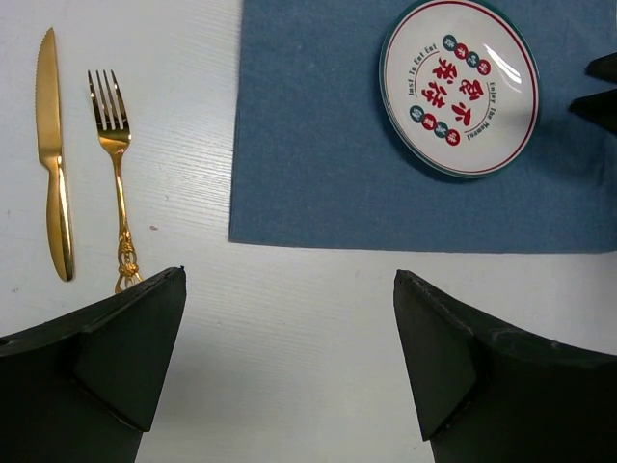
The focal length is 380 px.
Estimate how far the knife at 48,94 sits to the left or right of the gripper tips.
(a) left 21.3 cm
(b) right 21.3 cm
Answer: (a)
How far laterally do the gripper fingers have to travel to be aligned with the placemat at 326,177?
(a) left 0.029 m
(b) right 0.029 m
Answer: (b)
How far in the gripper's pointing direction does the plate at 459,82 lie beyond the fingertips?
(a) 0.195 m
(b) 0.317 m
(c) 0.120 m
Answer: (b)
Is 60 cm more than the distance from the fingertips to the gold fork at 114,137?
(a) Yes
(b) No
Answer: (a)
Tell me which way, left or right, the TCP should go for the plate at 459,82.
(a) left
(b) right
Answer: (b)
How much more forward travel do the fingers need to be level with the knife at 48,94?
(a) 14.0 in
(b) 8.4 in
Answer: (b)
